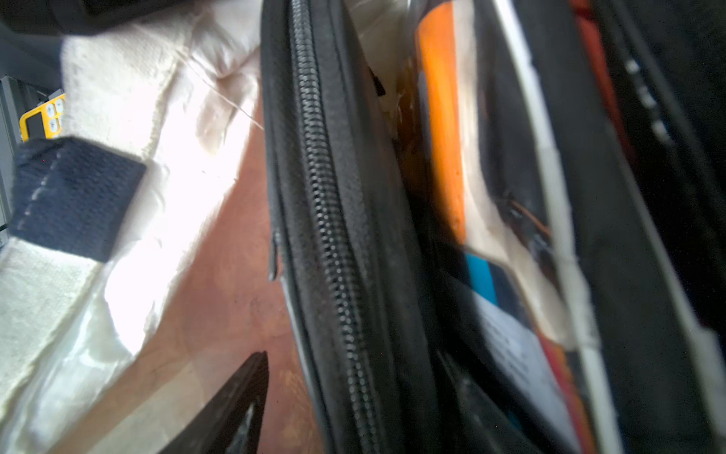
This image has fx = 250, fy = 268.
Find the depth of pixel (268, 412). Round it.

That's 17 centimetres.

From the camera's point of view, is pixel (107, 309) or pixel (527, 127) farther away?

Pixel (107, 309) lies farther out.

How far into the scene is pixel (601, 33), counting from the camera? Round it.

The depth is 6 centimetres.

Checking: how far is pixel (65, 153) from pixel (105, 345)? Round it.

About 6 centimetres apart.

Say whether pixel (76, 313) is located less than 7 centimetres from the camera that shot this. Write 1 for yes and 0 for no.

0

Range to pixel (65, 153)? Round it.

It's about 8 centimetres away.

